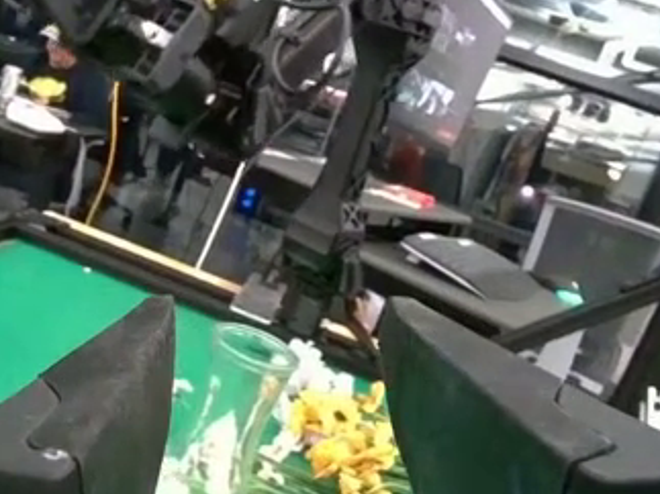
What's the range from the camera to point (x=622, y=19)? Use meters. I'd estimate 3.580 meters.
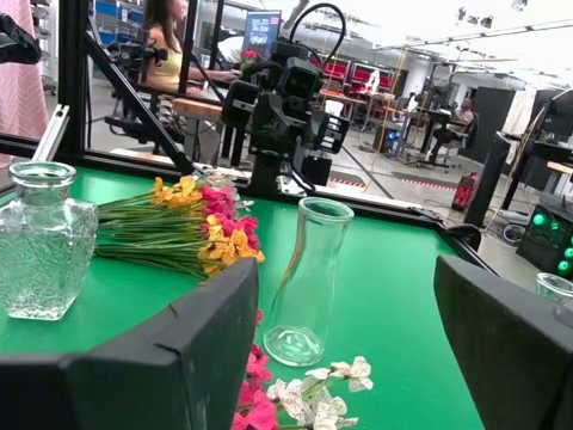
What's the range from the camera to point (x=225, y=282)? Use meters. I'd estimate 0.090 meters.
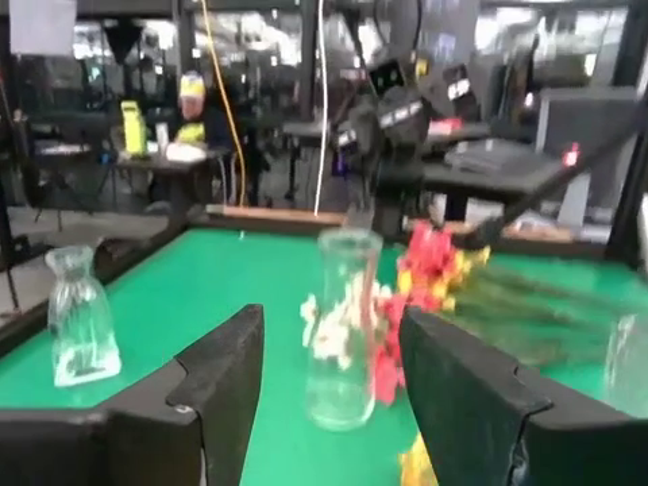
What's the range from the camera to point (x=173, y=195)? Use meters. I'd estimate 2.180 meters.
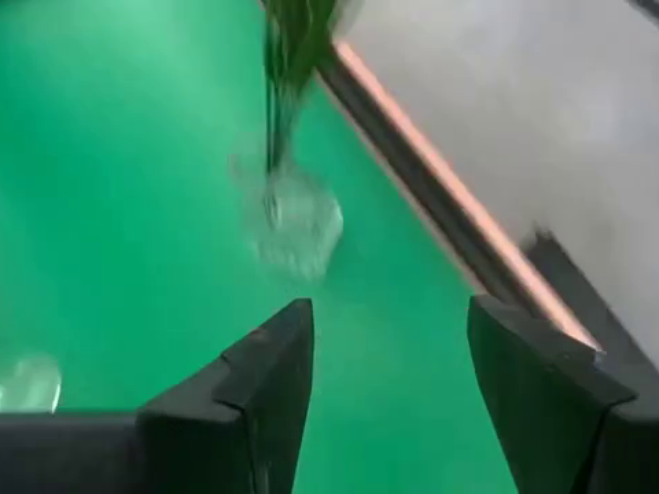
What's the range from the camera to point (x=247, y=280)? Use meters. I'd estimate 0.340 meters.
